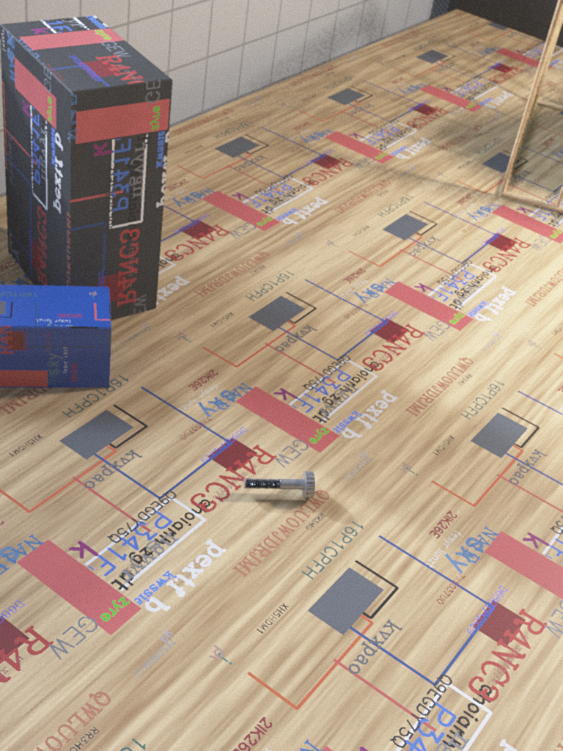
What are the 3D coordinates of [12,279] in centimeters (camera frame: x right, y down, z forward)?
(-17.8, -6.4, 67.1)

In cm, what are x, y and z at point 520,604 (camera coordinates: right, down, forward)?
(12.1, 11.6, 51.3)

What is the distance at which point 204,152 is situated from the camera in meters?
0.848

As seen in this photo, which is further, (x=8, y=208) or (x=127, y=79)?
(x=8, y=208)

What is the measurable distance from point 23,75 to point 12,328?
0.150 m

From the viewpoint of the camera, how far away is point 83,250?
604mm

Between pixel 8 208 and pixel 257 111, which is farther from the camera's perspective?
pixel 257 111

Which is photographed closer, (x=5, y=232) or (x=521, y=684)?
(x=521, y=684)

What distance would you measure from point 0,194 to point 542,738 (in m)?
0.576

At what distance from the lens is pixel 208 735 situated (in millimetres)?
432

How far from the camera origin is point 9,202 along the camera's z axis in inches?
26.13

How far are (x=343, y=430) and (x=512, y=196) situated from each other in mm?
352

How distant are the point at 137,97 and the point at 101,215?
0.074 m

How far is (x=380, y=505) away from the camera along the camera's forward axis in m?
0.554

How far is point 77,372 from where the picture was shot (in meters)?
0.587

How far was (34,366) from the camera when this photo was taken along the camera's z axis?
579 mm

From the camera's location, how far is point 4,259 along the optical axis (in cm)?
68.7
